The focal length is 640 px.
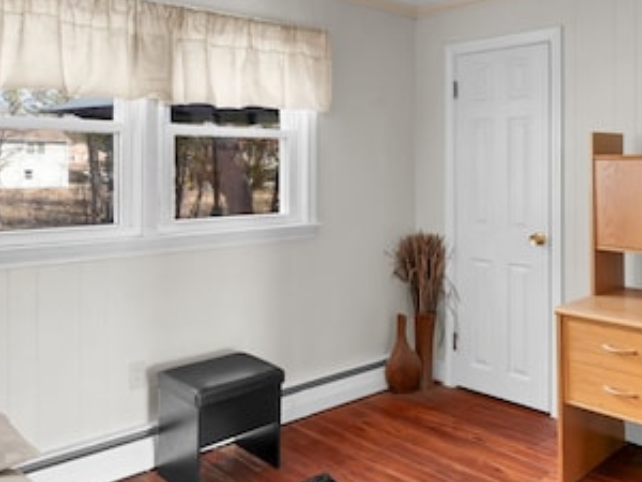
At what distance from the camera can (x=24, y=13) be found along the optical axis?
8.52ft

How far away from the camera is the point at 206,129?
3.28 meters

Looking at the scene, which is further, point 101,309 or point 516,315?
point 516,315

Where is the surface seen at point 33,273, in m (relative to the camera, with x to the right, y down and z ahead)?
(-1.17, 0.11, 2.80)

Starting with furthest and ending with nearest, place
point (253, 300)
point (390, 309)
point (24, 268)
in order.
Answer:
point (390, 309) → point (253, 300) → point (24, 268)

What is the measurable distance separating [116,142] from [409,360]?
2144 mm

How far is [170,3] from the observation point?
3.02m

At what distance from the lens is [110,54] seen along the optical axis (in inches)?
111

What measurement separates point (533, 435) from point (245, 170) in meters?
2.06

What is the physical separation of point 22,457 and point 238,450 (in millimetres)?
1258

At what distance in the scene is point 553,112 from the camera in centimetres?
340

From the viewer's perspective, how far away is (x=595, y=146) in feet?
9.54

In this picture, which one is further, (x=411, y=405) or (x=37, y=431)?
(x=411, y=405)

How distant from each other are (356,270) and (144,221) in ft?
4.51

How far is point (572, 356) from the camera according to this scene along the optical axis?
109 inches

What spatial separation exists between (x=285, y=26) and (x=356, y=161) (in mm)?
920

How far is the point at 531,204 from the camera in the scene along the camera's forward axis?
11.7ft

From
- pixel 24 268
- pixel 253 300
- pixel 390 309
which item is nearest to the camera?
pixel 24 268

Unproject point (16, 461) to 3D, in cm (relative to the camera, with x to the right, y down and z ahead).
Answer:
(-97, 69, 228)

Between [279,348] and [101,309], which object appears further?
[279,348]

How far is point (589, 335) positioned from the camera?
2697 millimetres

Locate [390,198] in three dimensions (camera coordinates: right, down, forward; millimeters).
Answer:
(456, -285, 4083)

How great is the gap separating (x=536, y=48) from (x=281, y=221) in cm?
175
